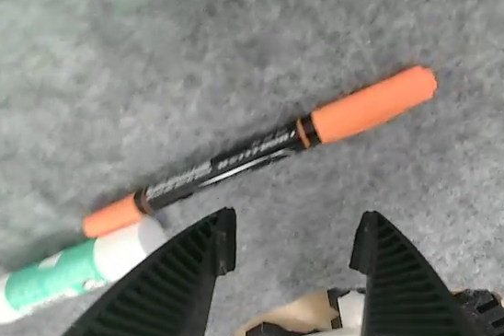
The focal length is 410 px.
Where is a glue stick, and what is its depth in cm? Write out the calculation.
Pixel: (70, 275)
Endpoints: (66, 250), (83, 293)
Apparent span = sqrt((83 - 66)^2 + (293 - 250)^2) = 46 px
Actual span ≈ 1.8 cm
Depth = focal length * actual span / apparent span = 410 * 1.8 / 46 = 16.0 cm
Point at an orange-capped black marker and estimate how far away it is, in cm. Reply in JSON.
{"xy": [263, 149], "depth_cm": 14.8}
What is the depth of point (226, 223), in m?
0.122
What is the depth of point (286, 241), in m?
0.178
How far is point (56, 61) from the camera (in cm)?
13.6
